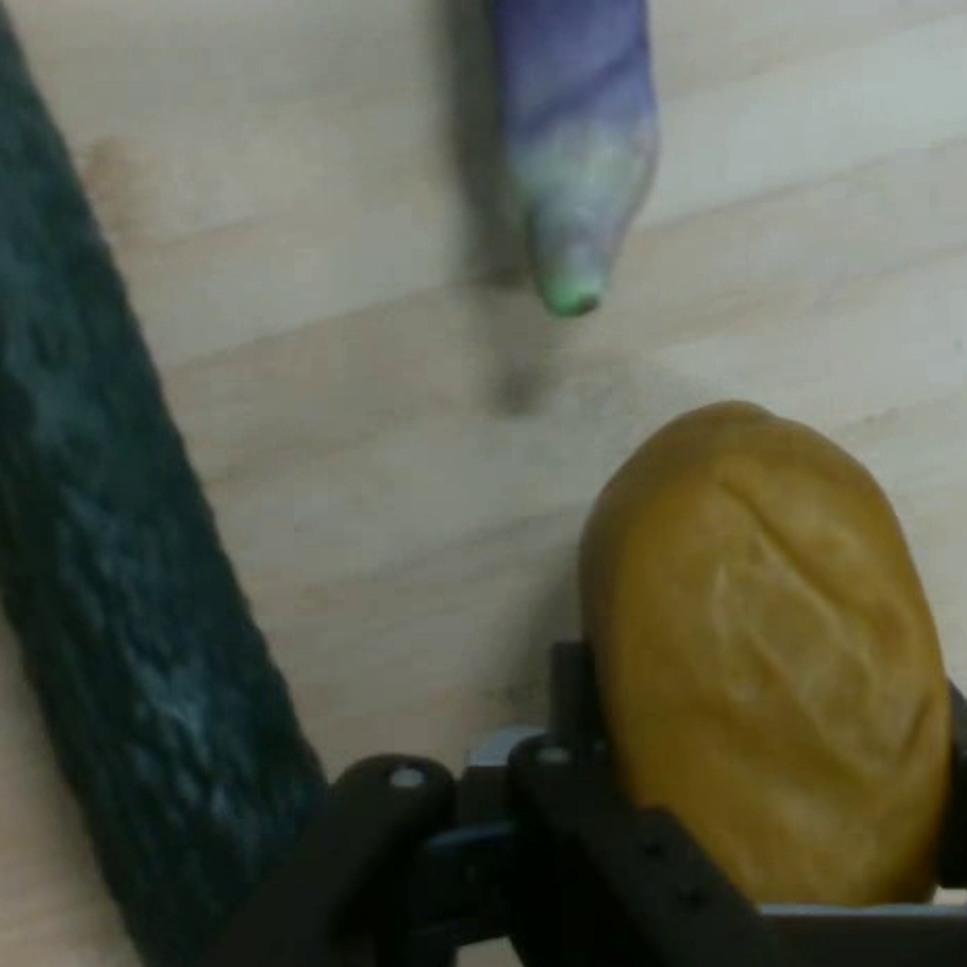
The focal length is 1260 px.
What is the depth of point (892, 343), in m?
0.22
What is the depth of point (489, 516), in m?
0.21
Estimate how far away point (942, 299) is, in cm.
21.7
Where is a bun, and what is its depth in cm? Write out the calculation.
Position in the image: (763, 648)
Endpoints: (604, 707), (934, 622)
Apparent span = sqrt((934 - 604)**2 + (707 - 622)**2) = 341 px
Real span ~ 3.9 cm
Depth = focal length * real span / apparent span = 1260 * 3.9 / 341 = 14.4 cm
